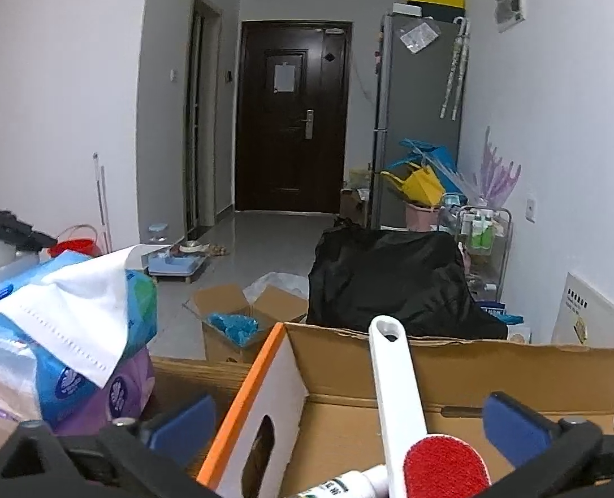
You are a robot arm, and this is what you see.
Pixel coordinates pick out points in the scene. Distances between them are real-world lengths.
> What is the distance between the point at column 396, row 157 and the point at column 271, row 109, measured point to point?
about 2.12 m
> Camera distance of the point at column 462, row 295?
about 1.24 m
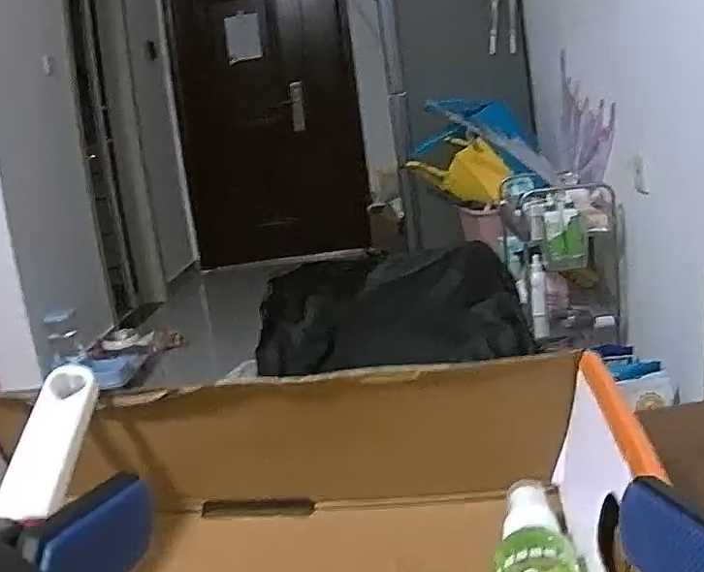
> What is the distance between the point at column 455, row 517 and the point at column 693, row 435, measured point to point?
about 0.14 m
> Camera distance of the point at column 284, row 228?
about 4.61 m
